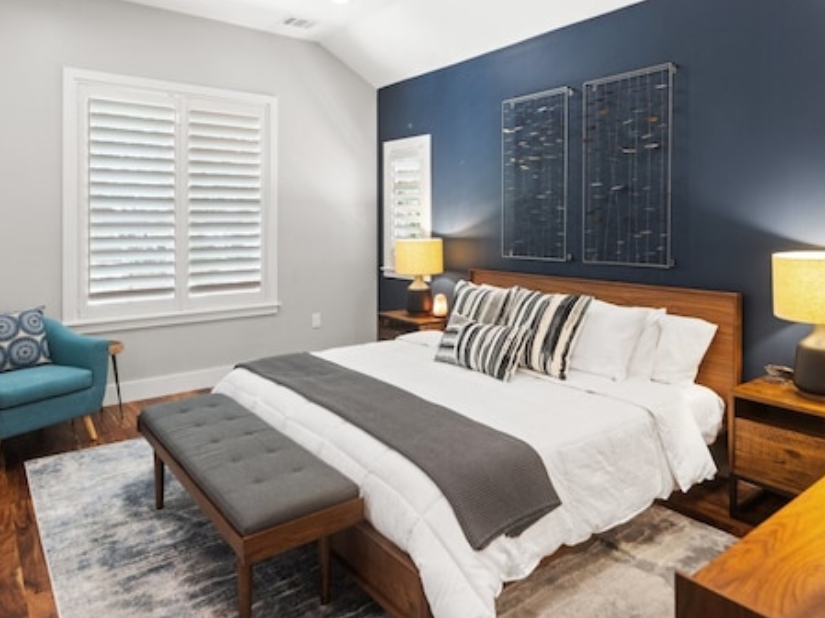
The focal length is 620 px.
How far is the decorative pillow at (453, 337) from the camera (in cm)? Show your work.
Edge pixels: (461, 315), (445, 363)
Actual size: about 30.3 cm
Size in pixels = sqrt((461 - 445)^2 + (363 - 315)^2) = 51 px
Depth = focal length * actual size / size in pixels = 620 * 30.3 / 51 = 368.4 cm
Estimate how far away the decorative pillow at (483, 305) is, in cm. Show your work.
Edge pixels: (452, 302), (506, 302)
Actual size: about 34.9 cm
Size in pixels = 506 - 452 = 54 px
Depth = focal length * actual size / size in pixels = 620 * 34.9 / 54 = 400.7 cm
